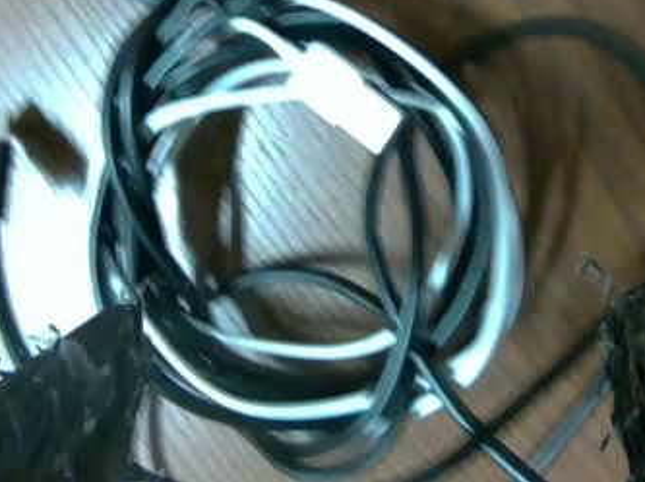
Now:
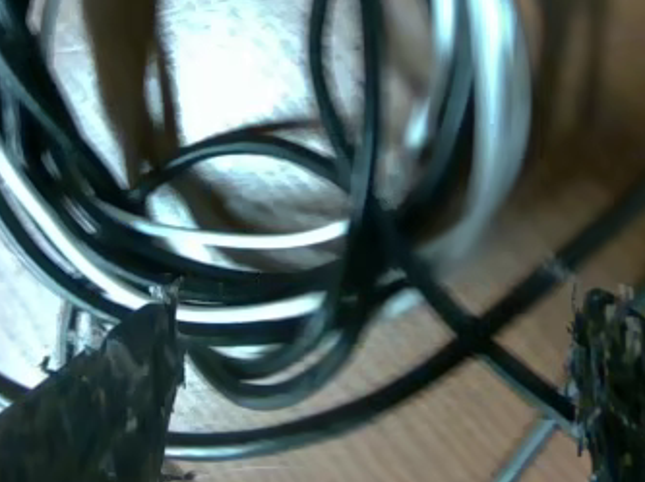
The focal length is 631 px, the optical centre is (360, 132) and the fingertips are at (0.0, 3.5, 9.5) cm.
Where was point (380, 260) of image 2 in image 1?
[413, 377]
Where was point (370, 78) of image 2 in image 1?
[416, 245]
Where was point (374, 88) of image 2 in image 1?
[419, 253]
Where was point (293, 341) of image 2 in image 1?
[341, 431]
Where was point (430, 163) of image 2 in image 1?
[450, 307]
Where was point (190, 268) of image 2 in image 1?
[253, 369]
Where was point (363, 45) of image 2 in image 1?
[410, 221]
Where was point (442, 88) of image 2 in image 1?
[460, 249]
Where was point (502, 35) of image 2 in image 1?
[509, 221]
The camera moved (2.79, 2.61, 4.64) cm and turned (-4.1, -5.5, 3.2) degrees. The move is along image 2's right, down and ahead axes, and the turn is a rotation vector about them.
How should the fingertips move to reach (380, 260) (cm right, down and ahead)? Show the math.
Match in image 1: (413, 377)
Lens distortion: small
With the camera's turn undone = (413, 377) rotated by (4.1, 5.5, -3.2) degrees = (485, 324)
Parallax in x = 485 - 380 = 105 px
Pixels from centre = 485 - 360 = 125 px
Depth = (focal length * move right - pixels from centre * move ahead) / parallax = (631 * 2.79 - 125 * 4.64) / 105 = (1760.49 - 580) / 105 = 1180.49 / 105 = 11.2 cm
Right of the camera = (x - centre x) * depth / focal length = (380 - 360) * 11.2 / 631 = 0.4 cm
Down from the camera = (y - centre y) * depth / focal length = (260 - 132) * 11.2 / 631 = 2.3 cm
From the fingertips = (right, down, depth) - fingertips = (0.4, 2.3, 11.2) - (0.0, 3.5, 9.5) = (0.4, -1.2, 1.7) cm
Would closing now pinch that exact spot? no
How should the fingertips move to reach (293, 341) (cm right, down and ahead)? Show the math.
Match in image 1: (341, 431)
Lens distortion: small
With the camera's turn undone = (341, 431) rotated by (4.1, 5.5, -3.2) degrees = (416, 377)
Parallax in x = 416 - 293 = 123 px
Pixels from centre = 416 - 360 = 56 px
Depth = (focal length * move right - pixels from centre * move ahead) / parallax = (631 * 2.79 - 56 * 4.64) / 123 = (1760.49 - 259.84) / 123 = 1500.65 / 123 = 12.2 cm
Right of the camera = (x - centre x) * depth / focal length = (293 - 360) * 12.2 / 631 = -1.3 cm
Down from the camera = (y - centre y) * depth / focal length = (341 - 132) * 12.2 / 631 = 4.0 cm
From the fingertips = (right, down, depth) - fingertips = (-1.3, 4.0, 12.2) - (0.0, 3.5, 9.5) = (-1.3, 0.5, 2.7) cm
Would closing now pinch that exact spot? no
